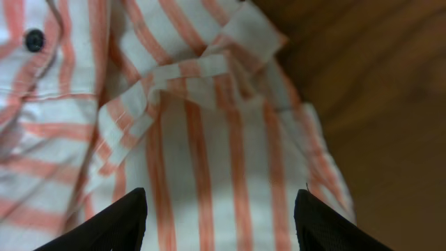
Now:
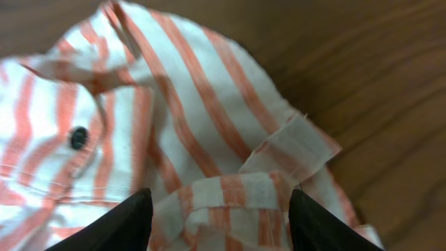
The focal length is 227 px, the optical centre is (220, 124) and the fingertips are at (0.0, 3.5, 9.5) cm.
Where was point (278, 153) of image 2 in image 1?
[232, 44]
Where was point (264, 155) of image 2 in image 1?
[219, 47]
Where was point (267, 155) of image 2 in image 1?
[223, 46]
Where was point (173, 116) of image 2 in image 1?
[133, 22]
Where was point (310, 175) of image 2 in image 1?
[261, 65]
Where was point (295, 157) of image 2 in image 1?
[247, 47]
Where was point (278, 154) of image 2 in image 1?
[232, 45]
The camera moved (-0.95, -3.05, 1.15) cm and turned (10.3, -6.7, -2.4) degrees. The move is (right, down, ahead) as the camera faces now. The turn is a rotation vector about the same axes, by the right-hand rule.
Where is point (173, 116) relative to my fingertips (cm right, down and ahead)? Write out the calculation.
Match in image 1: (133, 22)
Lens distortion: small
Without the rotation = (133, 22) rotated by (-10.3, 6.7, 2.4) degrees = (170, 68)
Disparity in y = 68 - 116 = -48 px
Pixels from centre = 68 - 124 = -56 px
Depth = (focal length * move down - pixels from centre * move ahead) / disparity = (227 * (-3.05) - (-56) * 1.15) / (-48) = (-692.35 - (-64.4)) / (-48) = -627.95 / (-48) = 13.1 cm
Right of the camera = (x - centre x) * depth / focal length = (173 - 220) * 13.1 / 227 = -2.7 cm
Down from the camera = (y - centre y) * depth / focal length = (116 - 124) * 13.1 / 227 = -0.5 cm
From the fingertips = (right, down, depth) - fingertips = (-2.7, -0.5, 13.1) - (0.0, 3.5, 9.5) = (-2.7, -4.0, 3.6) cm
Between the fingers? no
